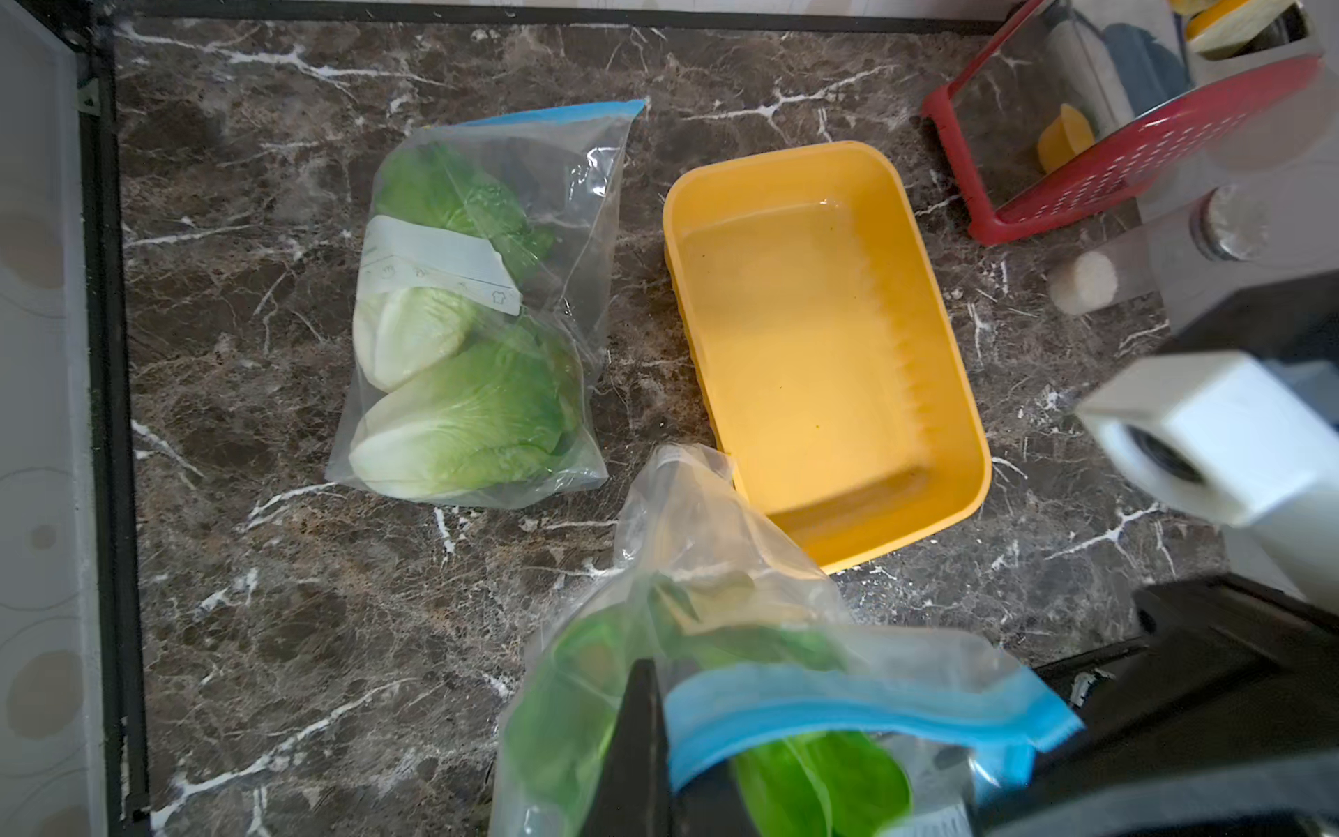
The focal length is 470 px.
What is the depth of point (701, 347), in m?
0.399
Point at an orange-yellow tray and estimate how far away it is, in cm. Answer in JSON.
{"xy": [818, 347], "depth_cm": 49.3}
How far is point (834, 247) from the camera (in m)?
0.511
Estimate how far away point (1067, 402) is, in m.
0.549
